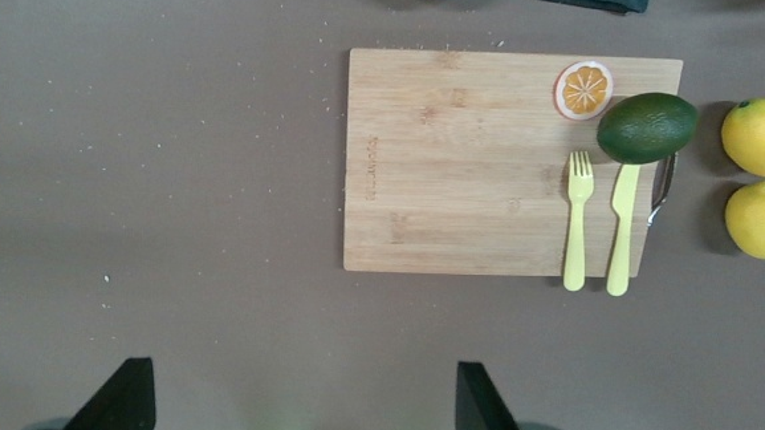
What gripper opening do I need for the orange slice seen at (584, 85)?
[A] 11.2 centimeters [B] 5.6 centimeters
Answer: B
